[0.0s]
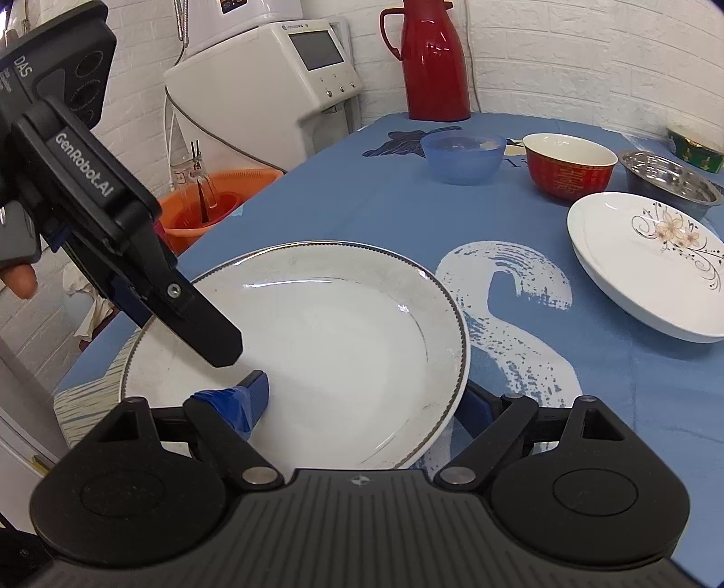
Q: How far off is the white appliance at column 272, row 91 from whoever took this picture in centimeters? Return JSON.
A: {"estimate_cm": 59.8}
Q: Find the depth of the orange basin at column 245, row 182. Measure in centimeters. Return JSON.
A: {"estimate_cm": 77.7}
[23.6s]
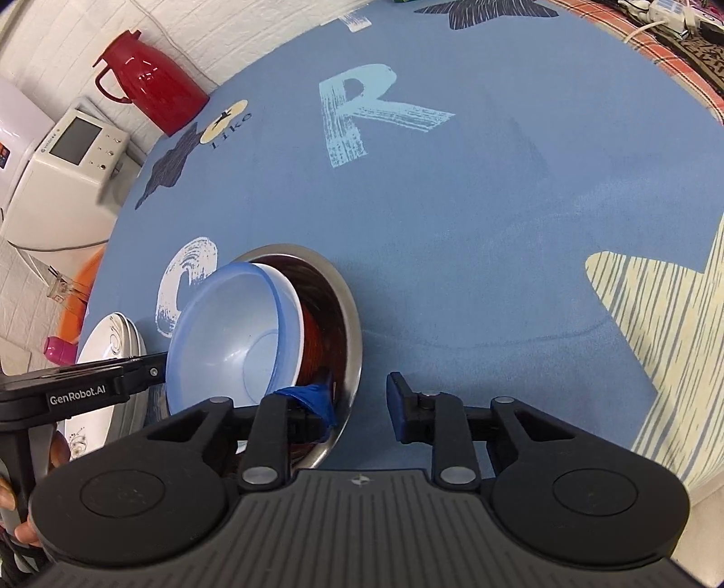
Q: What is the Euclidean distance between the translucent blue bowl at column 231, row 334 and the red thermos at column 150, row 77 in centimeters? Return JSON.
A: {"estimate_cm": 72.2}
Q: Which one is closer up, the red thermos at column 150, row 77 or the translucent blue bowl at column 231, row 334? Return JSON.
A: {"estimate": "translucent blue bowl"}
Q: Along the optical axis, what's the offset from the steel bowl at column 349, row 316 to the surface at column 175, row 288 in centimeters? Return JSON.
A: {"estimate_cm": 18.3}
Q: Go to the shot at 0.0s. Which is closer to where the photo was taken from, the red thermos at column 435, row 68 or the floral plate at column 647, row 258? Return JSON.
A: {"estimate": "floral plate"}
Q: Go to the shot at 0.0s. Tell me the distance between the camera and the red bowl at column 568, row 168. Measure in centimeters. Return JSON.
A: {"estimate_cm": 25.6}
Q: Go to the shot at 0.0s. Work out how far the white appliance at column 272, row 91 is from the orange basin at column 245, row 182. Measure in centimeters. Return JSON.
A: {"estimate_cm": 25.2}
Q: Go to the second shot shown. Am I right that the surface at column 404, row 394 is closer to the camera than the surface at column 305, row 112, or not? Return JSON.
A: {"estimate": true}
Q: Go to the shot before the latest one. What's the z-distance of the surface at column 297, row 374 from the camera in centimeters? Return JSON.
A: {"estimate_cm": 15.6}
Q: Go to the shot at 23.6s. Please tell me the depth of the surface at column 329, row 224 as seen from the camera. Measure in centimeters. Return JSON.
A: {"estimate_cm": 25.5}
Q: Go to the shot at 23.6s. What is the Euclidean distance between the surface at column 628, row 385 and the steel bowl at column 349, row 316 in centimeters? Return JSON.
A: {"estimate_cm": 14.2}
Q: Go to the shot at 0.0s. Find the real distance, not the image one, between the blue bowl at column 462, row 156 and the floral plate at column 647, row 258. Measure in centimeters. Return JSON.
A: {"estimate_cm": 21.3}
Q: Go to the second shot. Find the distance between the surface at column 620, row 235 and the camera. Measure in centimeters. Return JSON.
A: {"estimate_cm": 15.3}
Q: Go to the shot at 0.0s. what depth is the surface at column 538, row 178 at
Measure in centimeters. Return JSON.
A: {"estimate_cm": 29.9}
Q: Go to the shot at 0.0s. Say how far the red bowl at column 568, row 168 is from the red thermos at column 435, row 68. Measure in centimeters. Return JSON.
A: {"estimate_cm": 45.8}
